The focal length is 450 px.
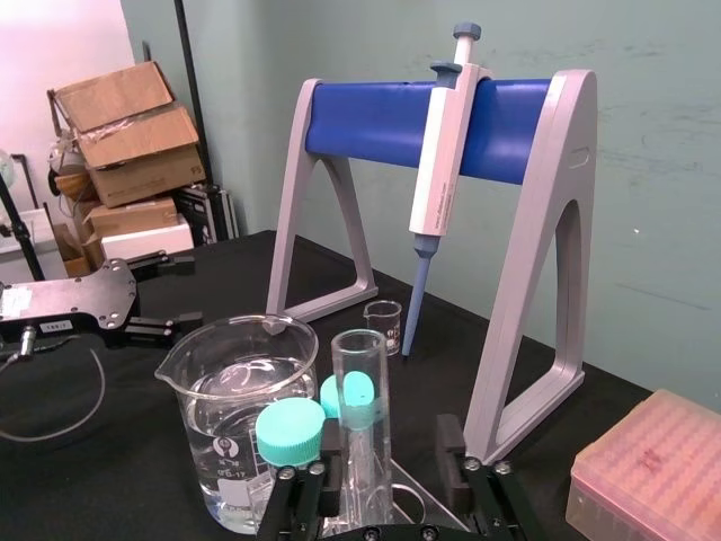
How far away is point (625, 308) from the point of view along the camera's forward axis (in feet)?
2.21

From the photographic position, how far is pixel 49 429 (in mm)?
381

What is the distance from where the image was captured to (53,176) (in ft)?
6.79

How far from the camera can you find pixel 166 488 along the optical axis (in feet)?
1.06

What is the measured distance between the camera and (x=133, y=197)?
1.72m

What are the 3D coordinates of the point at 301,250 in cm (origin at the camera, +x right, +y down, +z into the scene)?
(-11.3, -4.8, 78.7)

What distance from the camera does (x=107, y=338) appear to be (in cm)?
35.1

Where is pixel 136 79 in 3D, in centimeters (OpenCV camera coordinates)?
(-82.9, -72.1, 159.9)

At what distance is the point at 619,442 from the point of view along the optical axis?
0.28 metres

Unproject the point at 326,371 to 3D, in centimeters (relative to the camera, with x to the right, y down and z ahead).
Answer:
(-4.0, 9.6, 45.7)

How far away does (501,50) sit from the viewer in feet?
2.33

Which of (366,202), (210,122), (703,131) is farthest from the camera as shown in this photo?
(210,122)

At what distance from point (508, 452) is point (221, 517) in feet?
0.70

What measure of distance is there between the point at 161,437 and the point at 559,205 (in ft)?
1.17

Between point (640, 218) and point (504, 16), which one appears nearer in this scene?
point (640, 218)

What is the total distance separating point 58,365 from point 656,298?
771 mm

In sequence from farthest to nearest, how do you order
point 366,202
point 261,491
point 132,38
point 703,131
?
point 132,38 > point 366,202 > point 703,131 > point 261,491

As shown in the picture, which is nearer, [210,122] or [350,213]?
[350,213]

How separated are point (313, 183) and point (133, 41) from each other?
1669mm

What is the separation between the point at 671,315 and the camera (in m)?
0.62

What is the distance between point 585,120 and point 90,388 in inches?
18.96

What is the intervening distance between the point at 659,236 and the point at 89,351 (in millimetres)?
740

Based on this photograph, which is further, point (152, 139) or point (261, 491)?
point (152, 139)
